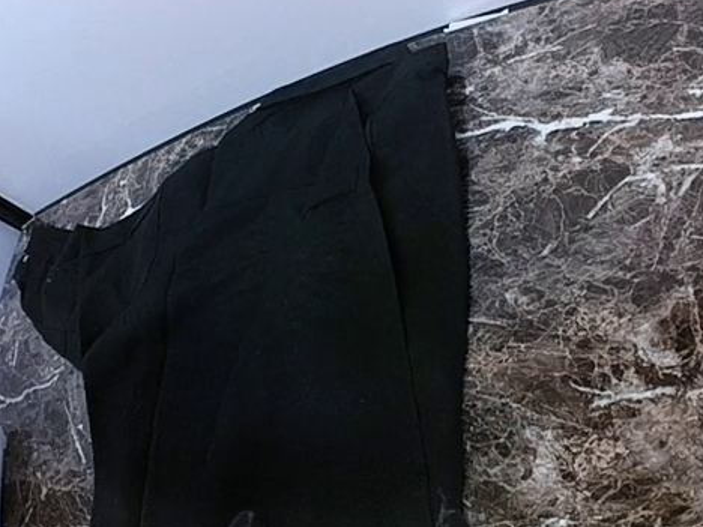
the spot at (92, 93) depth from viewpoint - 558 millimeters
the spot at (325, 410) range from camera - 329 millimeters
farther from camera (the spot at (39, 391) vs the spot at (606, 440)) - the spot at (39, 391)
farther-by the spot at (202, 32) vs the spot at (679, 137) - 196 millimeters
